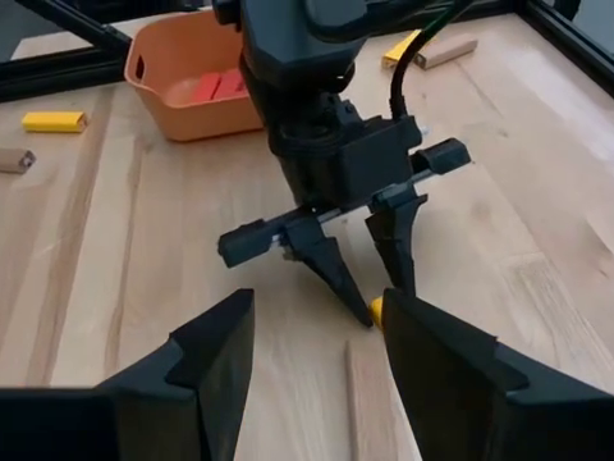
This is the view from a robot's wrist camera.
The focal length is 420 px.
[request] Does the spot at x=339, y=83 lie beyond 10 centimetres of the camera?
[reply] Yes
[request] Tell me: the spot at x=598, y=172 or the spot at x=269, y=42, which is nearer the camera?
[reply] The spot at x=269, y=42
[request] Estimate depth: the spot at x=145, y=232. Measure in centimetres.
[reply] 36.4 centimetres
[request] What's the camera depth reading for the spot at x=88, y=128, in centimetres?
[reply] 47.0 centimetres
